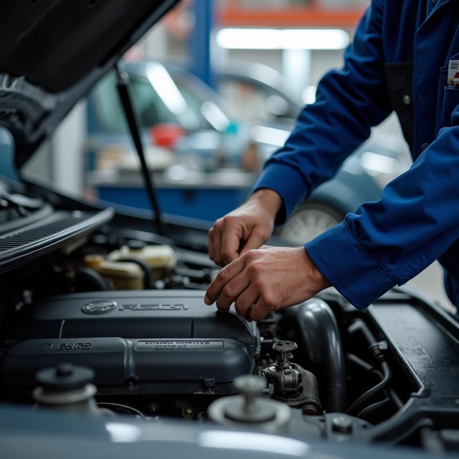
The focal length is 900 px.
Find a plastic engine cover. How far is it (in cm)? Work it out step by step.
Location: (134, 342)
Opposite edges: (9, 340), (259, 345)
Size in the image = sqrt((259 - 9)^2 + (345 - 340)^2) = 250 px
Physical size: about 36.5 cm
Depth = focal length * physical size / size in the image = 900 * 36.5 / 250 = 131.4 cm
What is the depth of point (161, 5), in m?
1.729
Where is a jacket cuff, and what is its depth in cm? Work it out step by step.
Location: (349, 266)
Opposite edges: (320, 235), (378, 297)
Size in the image = sqrt((378 - 320)^2 + (297 - 235)^2) = 85 px
Physical size: about 12.1 cm
Depth = focal length * physical size / size in the image = 900 * 12.1 / 85 = 128.1 cm
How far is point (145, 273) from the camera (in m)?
1.716
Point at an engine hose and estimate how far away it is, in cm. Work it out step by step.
Location: (322, 348)
Opposite edges: (308, 301), (343, 411)
Size in the image = sqrt((343 - 308)^2 + (411 - 301)^2) = 115 px
Physical size: about 18.3 cm
Depth = focal length * physical size / size in the image = 900 * 18.3 / 115 = 143.2 cm
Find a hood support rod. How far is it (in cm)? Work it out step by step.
Location: (138, 139)
Opposite edges: (117, 62), (163, 234)
Size in the image = sqrt((163 - 117)^2 + (234 - 62)^2) = 178 px
Physical size: about 39.3 cm
Depth = focal length * physical size / size in the image = 900 * 39.3 / 178 = 198.7 cm
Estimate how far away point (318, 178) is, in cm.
167.0
